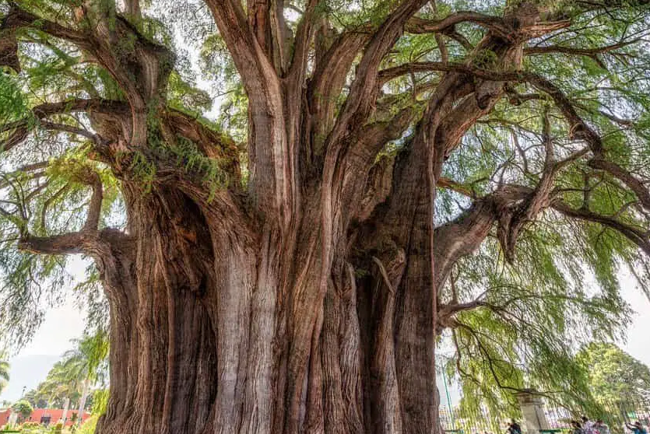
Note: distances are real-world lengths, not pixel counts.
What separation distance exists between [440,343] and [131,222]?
5789 mm

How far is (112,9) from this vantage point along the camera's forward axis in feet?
11.8

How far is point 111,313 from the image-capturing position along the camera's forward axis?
230 inches

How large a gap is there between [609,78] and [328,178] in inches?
141

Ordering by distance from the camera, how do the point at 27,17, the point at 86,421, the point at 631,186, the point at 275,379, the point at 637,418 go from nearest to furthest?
the point at 27,17 < the point at 275,379 < the point at 631,186 < the point at 637,418 < the point at 86,421

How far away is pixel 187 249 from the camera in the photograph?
193 inches

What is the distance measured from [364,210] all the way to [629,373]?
4249 centimetres

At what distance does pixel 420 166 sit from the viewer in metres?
5.89

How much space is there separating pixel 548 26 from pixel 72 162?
5.98 metres

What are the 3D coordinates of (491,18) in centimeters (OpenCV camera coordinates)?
(179, -219, 483)

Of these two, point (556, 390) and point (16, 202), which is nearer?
point (16, 202)

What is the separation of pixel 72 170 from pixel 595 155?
6458 mm

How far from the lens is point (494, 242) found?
832cm

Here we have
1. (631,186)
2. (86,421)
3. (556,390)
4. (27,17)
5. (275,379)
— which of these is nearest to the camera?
(27,17)

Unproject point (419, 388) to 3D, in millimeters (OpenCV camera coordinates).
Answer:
(1034, 1928, 5139)

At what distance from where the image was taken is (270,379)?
4146 mm

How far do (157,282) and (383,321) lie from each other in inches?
109

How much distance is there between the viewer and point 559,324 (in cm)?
702

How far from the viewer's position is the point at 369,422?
15.6 ft

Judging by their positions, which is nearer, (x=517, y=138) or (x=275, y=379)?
(x=275, y=379)

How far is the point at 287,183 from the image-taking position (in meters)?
4.54

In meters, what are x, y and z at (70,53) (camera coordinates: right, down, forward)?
(-3.21, -2.06, 4.90)

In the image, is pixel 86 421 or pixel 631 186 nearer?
pixel 631 186
